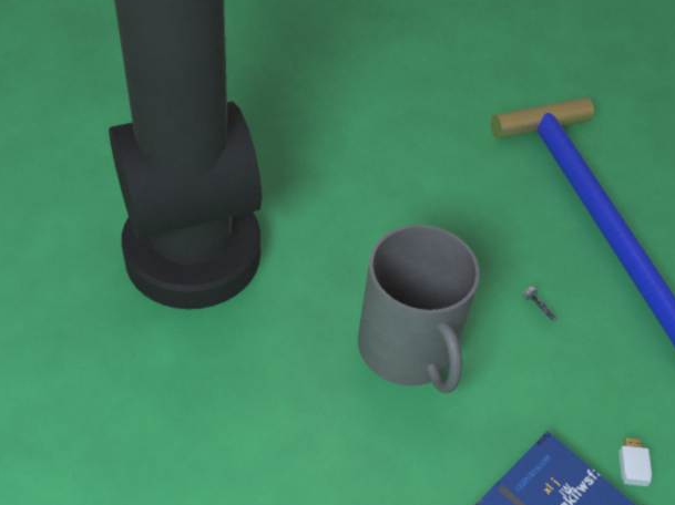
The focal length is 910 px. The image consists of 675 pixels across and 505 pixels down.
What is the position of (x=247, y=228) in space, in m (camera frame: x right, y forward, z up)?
(-0.082, 0.836, 0.022)

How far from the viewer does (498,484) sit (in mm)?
716

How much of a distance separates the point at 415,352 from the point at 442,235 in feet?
0.325

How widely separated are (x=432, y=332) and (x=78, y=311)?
1.047 feet

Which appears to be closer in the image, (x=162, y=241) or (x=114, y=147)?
(x=114, y=147)

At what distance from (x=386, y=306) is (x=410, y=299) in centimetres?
12.2

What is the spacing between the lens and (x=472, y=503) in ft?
2.368

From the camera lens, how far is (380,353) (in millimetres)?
762

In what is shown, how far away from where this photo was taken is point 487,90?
102.8 cm

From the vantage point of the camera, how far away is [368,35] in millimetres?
1074

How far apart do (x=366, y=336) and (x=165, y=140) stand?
23.5 centimetres

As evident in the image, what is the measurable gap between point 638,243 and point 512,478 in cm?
28.4

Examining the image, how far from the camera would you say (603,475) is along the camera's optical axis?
0.744 meters

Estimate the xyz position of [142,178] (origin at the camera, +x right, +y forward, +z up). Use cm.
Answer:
(-15.1, 70.7, 5.7)

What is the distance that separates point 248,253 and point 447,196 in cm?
22.6

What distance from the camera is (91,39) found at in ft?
3.407

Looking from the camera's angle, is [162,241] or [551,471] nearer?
[551,471]

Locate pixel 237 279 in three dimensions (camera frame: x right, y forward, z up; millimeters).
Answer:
(-89, 810, -24)

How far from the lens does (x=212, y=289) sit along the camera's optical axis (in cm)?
79.8

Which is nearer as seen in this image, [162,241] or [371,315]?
[371,315]

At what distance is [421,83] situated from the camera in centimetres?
102.8
